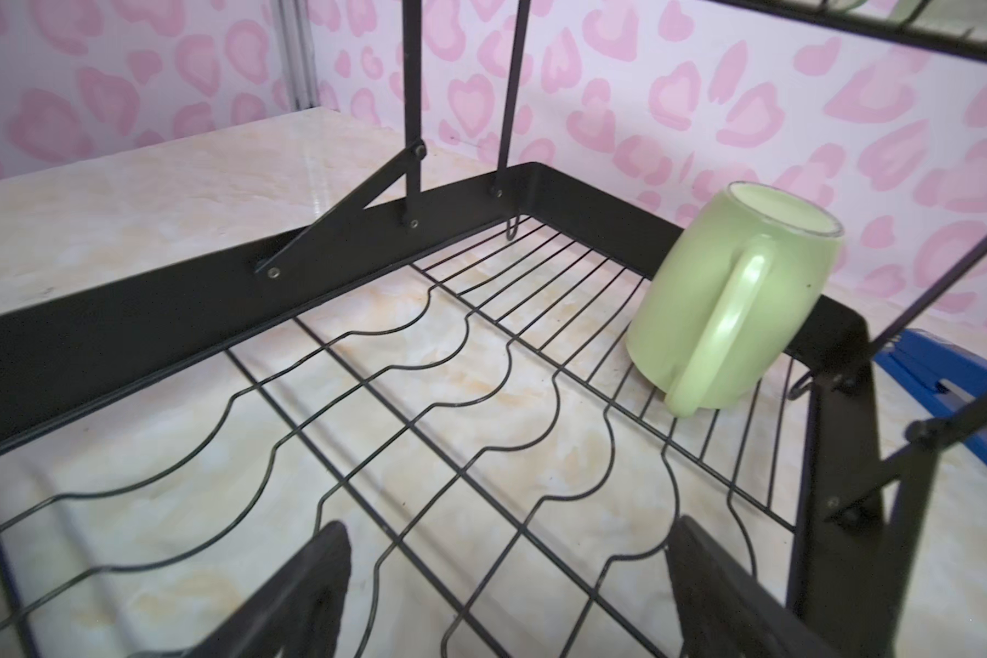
The dish rack at 79,350 sits 0.187 metres from the gripper's fingertips.
For the fingers to point right at the green mug at 744,270, the wrist-cam view says move up.
The lateral shift required before the jaws line up with the green mug at 744,270 is 0.113 metres right.
